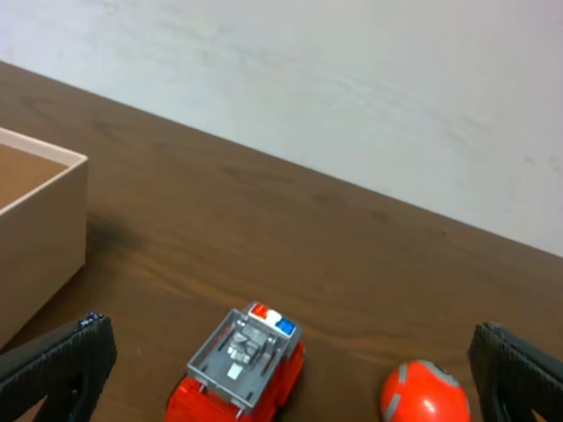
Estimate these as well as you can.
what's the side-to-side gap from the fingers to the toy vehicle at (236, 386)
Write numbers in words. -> left one inch
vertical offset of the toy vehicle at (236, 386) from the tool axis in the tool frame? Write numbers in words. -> down three inches
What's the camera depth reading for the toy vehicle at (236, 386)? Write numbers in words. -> seven inches
